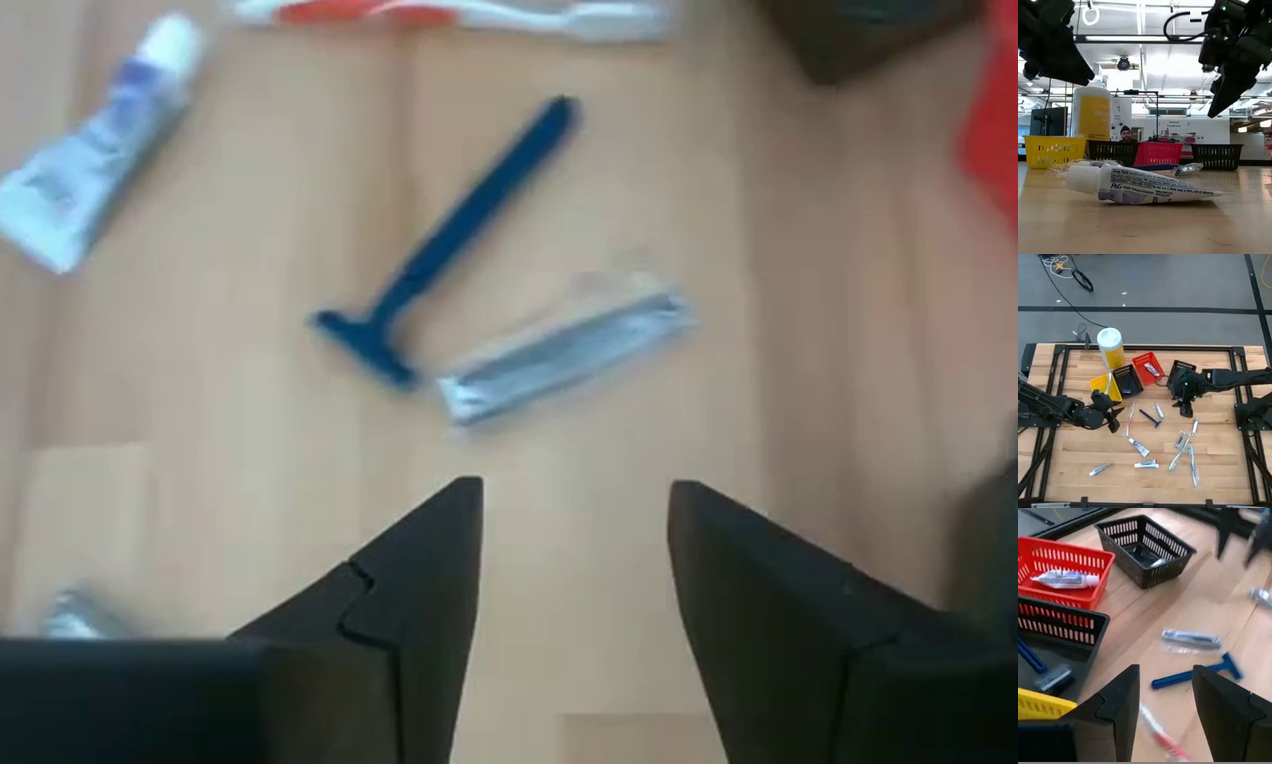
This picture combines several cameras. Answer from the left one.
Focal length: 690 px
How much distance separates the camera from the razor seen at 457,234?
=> 8.6 in
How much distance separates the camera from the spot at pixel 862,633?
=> 2.3 in
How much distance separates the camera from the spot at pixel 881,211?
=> 8.5 in
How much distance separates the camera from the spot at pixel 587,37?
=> 9.6 in
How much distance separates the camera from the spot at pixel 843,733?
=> 2.3 in
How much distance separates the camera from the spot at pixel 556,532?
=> 8.1 in
